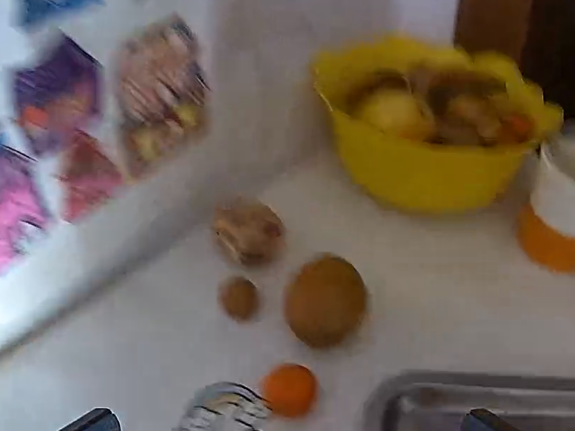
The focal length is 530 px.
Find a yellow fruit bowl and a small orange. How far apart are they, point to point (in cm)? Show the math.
Yellow fruit bowl: at (415, 177), depth ≈ 40.3 cm
Small orange: at (290, 391), depth ≈ 31.6 cm
Difference in the image plane ≈ 17.9 cm
Depth difference = 40.3 - 31.6 = 8.7 cm
Straight-line distance = √(difference in the image plane² + depth difference²) = √(17.9² + 8.7²) = 19.9 cm
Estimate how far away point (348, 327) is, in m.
0.35
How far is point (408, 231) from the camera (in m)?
0.45
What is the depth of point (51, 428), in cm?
31.4
